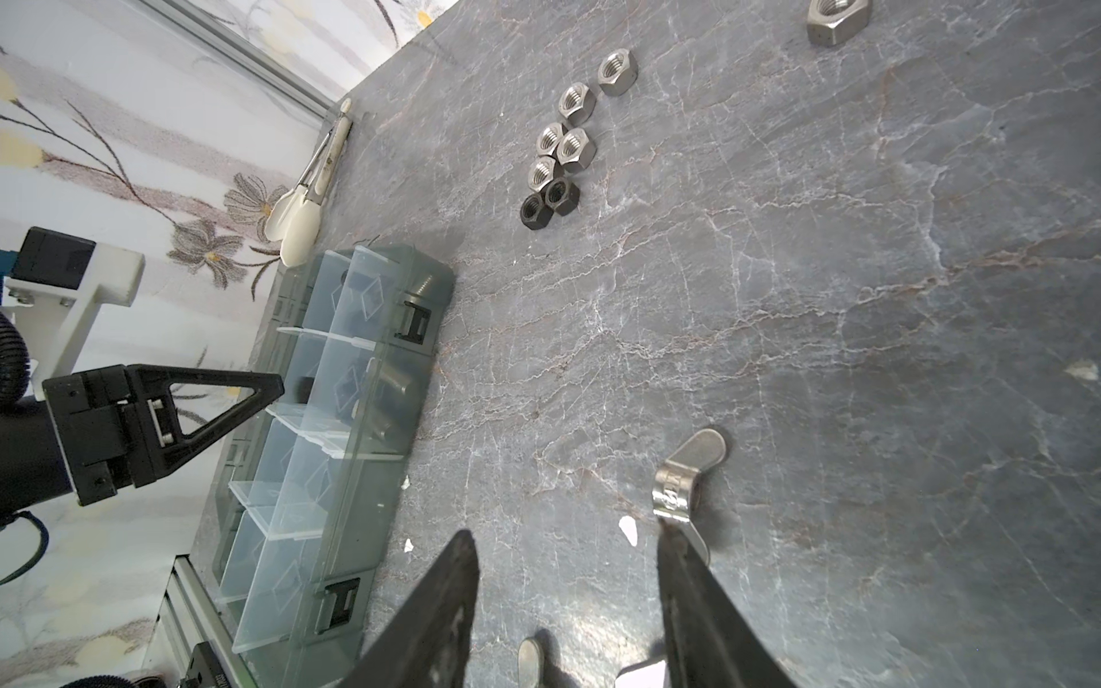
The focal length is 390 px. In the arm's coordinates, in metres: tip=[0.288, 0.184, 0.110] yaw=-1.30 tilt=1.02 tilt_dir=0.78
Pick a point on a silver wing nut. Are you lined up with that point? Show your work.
Silver wing nut: pixel (686, 477)
Spot straight below the gripper: (693, 526)
Error right in the picture ≈ 0.000 m
Error up in the picture ≈ 0.018 m
Picture right, in the arm's axes = (cos(yaw), sin(yaw)) = (cos(-1.30), sin(-1.30)) = (0.267, -0.964)
Picture up, in the arm's axes = (-sin(yaw), cos(yaw)) = (0.964, 0.267)
Move = error right × picture right + error up × picture up = 0.000 × (0.267, -0.964) + 0.018 × (0.964, 0.267) = (0.017, 0.005) m
Goal = tip + move = (0.288, 0.184) + (0.017, 0.005) = (0.305, 0.189) m
Distance to move = √(0.017² + 0.005²) = 0.018 m
Lined up (within 0.02 m)? 0.018 < 0.02, so yes
